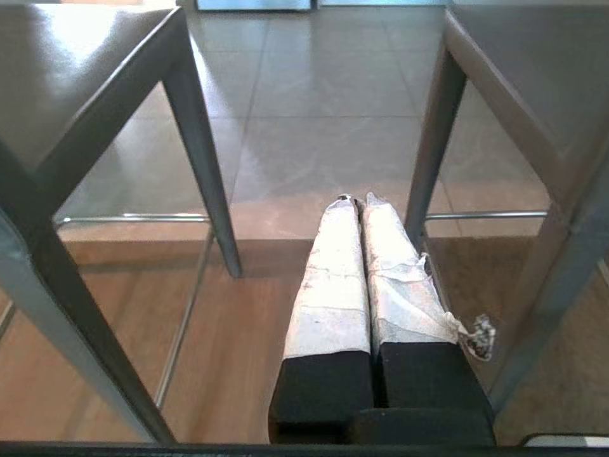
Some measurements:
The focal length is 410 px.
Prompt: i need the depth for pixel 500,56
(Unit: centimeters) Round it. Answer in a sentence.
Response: The distance from the camera to pixel 500,56 is 44 centimeters.

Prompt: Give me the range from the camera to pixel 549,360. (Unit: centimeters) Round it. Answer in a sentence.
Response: The z-distance from the camera to pixel 549,360 is 77 centimeters.

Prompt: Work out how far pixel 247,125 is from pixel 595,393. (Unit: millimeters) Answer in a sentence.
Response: The Euclidean distance from pixel 247,125 to pixel 595,393 measures 1184 millimeters.

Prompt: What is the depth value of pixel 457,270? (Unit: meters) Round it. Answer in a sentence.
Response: In this image, the depth of pixel 457,270 is roughly 0.93 meters.

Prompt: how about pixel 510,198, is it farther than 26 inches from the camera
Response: Yep.

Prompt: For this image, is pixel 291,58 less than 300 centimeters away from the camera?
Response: Yep.

